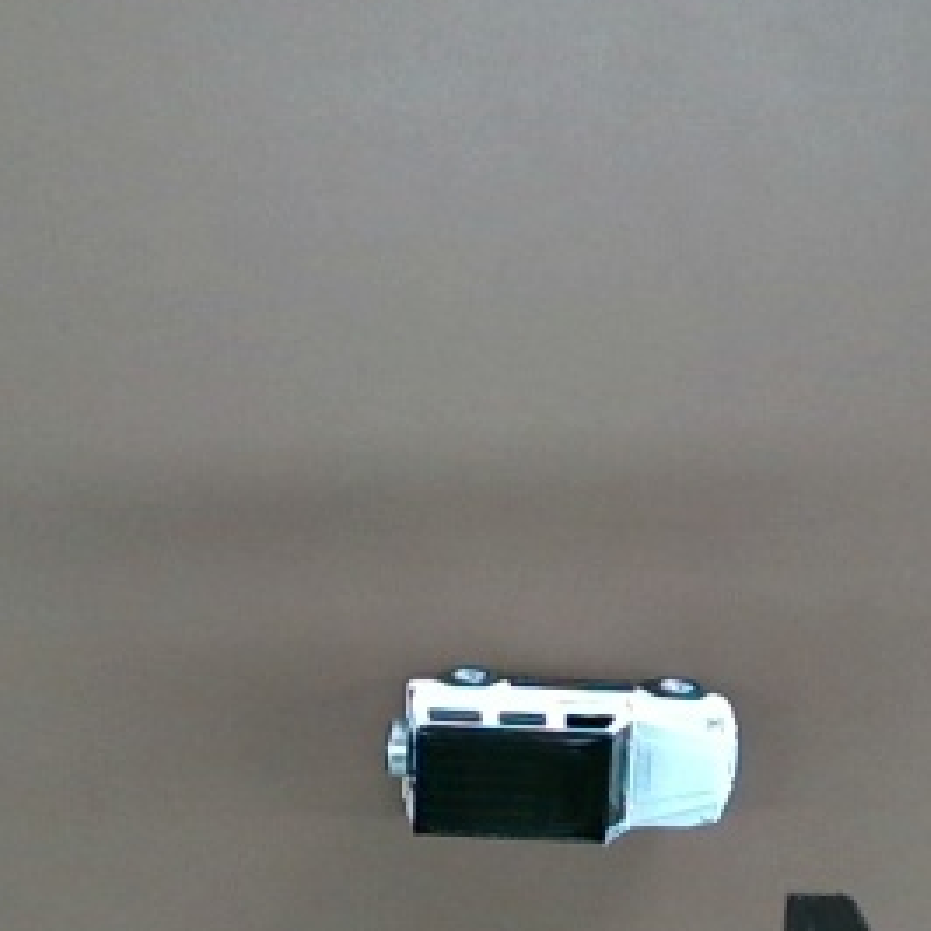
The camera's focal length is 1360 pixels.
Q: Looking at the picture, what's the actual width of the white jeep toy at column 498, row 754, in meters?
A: Approximately 0.06 m.
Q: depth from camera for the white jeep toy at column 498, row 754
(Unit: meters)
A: Approximately 0.49 m.
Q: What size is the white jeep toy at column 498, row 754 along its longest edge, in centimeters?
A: Approximately 13 cm.
